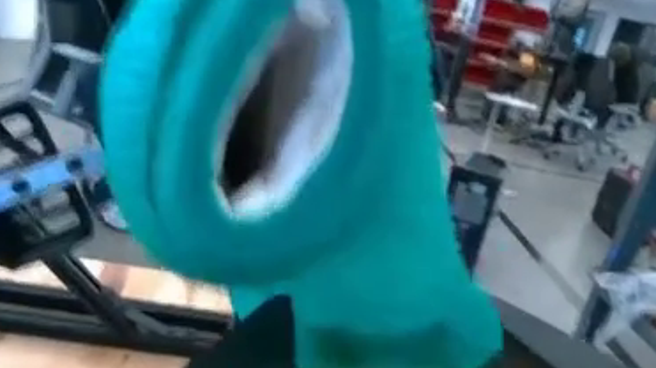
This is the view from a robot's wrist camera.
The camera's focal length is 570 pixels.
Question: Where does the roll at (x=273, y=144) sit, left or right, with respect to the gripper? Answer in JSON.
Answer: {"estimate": "left"}

